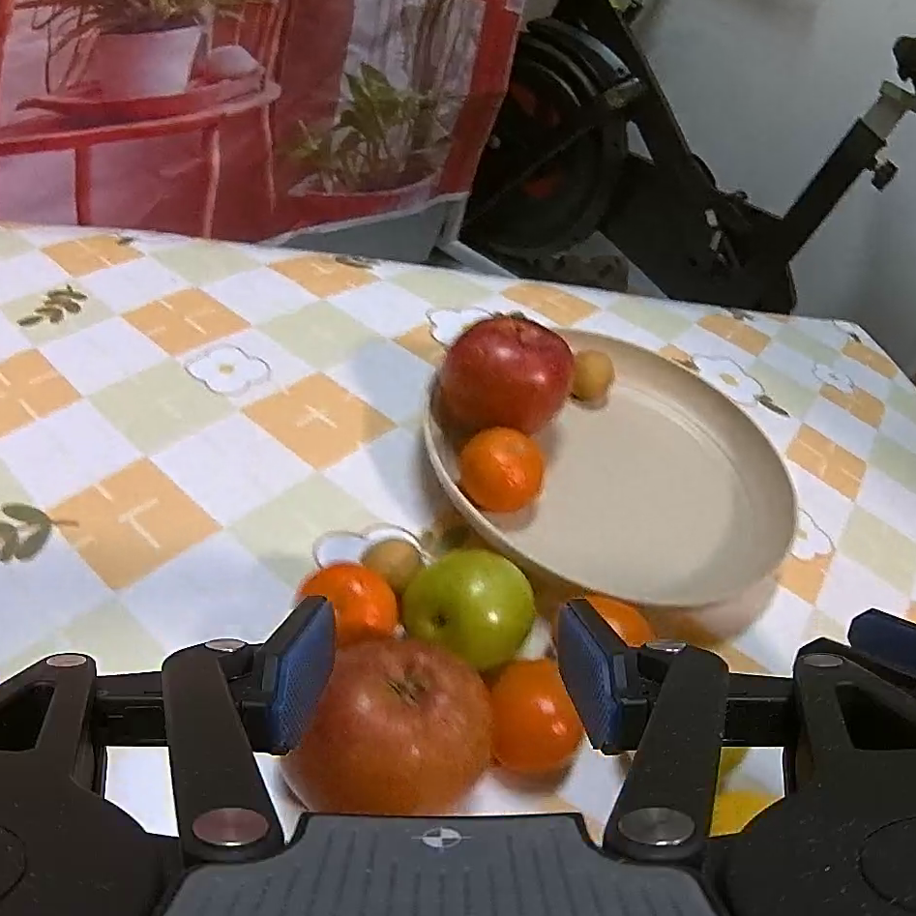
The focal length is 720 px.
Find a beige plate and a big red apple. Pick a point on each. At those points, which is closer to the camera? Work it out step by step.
Beige plate: pixel (669, 503), depth ≈ 35.2 cm
Big red apple: pixel (508, 368), depth ≈ 31.7 cm
Depths: 31.7 < 35.2
Answer: big red apple
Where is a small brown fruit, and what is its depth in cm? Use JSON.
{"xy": [594, 368], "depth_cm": 39.2}
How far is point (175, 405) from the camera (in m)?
0.333
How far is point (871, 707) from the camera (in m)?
0.075
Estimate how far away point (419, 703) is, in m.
0.187
